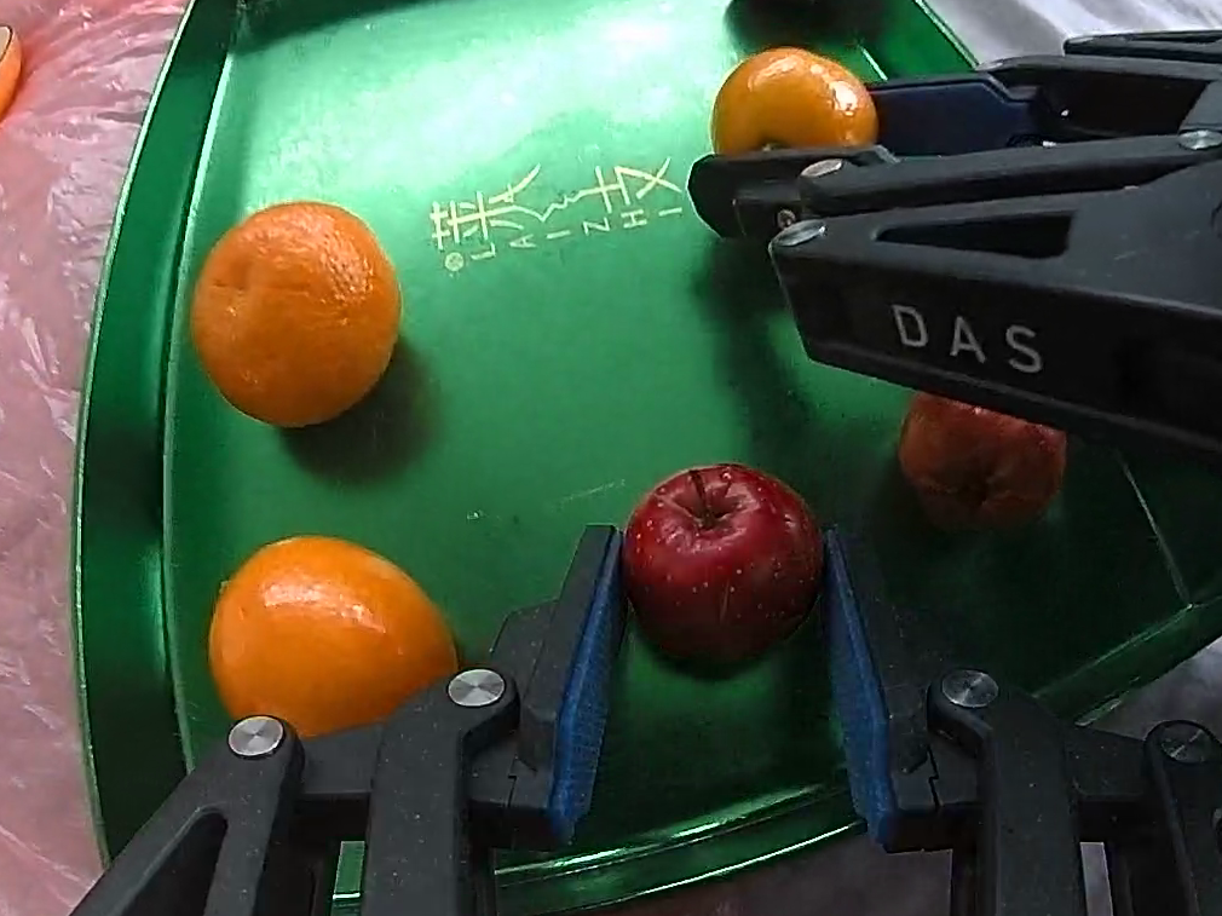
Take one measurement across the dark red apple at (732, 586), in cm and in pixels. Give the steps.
Actual size ≈ 3.2 cm
Endpoints: (685, 469), (760, 656)
Apparent size = sqrt((760 - 685)^2 + (656 - 469)^2) = 201 px
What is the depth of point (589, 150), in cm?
18.8
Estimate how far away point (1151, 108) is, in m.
0.119
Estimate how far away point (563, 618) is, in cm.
9.2
